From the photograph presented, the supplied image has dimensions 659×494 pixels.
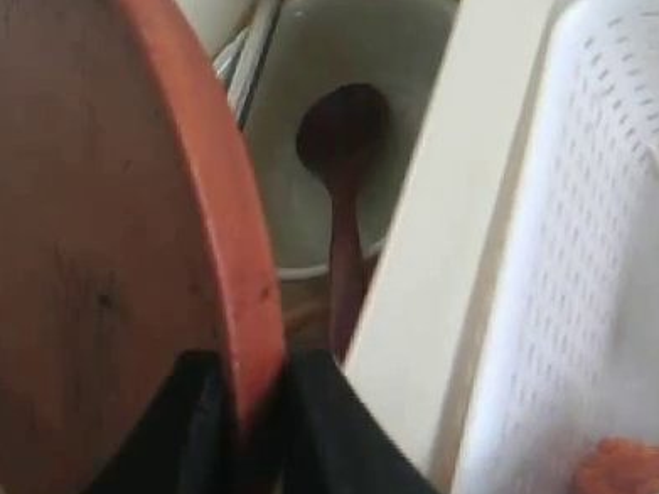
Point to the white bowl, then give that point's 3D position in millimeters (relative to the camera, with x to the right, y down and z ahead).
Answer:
(390, 44), at (23, -78, 318)

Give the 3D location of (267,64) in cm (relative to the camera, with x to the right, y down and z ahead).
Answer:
(-2.5, -7.3, 33.0)

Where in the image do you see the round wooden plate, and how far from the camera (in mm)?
(51,198), 166 mm

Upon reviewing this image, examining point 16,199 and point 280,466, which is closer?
point 280,466

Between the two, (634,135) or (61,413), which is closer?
(61,413)

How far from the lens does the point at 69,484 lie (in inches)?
7.04

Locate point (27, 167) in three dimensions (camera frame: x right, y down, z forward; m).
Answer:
(-0.064, -0.017, 0.171)

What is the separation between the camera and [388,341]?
0.562 feet

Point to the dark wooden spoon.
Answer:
(341, 174)

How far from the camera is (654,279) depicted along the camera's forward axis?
283mm

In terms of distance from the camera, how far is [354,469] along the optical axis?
0.09 meters

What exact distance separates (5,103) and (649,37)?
17.9cm

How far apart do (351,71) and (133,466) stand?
268mm

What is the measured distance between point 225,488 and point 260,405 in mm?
11

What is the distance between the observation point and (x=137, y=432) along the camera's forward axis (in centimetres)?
9.2

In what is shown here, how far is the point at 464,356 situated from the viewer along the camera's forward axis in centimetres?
21.0

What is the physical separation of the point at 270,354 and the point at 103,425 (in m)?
0.07

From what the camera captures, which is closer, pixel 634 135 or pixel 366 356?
pixel 366 356

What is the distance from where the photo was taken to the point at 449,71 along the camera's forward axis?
18.0 cm

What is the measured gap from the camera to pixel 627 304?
11.18 inches
